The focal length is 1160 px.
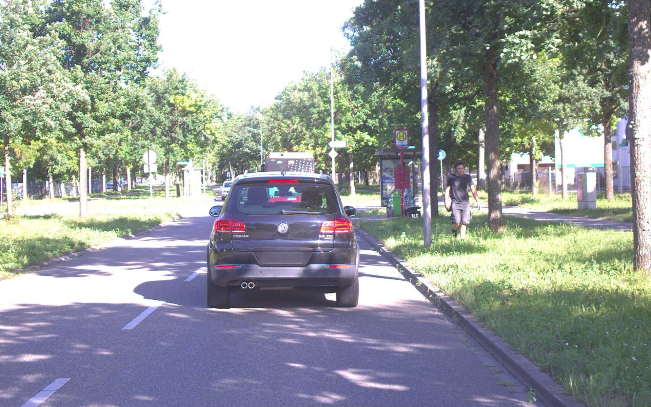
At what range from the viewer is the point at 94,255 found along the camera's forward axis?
2668 centimetres

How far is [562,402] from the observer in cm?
787

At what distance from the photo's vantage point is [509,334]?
10442mm

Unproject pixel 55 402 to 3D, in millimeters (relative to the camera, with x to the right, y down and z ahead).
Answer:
(-1876, 1413, 8128)

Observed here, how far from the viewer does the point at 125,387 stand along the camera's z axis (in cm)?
875

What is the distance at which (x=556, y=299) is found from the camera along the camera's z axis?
13.0 m

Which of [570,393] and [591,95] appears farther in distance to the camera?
[591,95]

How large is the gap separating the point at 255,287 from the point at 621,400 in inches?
254

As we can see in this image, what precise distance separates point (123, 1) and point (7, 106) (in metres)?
13.4

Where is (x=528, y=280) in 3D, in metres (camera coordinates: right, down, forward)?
(2.62, 1.02, 14.81)

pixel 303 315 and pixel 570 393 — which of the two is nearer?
pixel 570 393

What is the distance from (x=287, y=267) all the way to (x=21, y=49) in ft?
73.3

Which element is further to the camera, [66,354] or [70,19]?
[70,19]

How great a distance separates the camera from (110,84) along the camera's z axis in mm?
42731

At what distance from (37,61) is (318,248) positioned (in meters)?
23.4

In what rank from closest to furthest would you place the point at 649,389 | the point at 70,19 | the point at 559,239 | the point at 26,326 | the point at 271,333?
1. the point at 649,389
2. the point at 271,333
3. the point at 26,326
4. the point at 559,239
5. the point at 70,19

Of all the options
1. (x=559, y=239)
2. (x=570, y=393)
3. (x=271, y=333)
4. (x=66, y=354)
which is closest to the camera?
(x=570, y=393)

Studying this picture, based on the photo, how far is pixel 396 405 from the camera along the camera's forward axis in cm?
816

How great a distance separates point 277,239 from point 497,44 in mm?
13207

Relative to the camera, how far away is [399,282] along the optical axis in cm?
1800

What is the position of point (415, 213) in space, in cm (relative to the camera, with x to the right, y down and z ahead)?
(310, 48, 3902)

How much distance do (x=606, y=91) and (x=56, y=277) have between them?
2842 centimetres

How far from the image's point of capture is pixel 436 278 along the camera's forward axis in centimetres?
1708
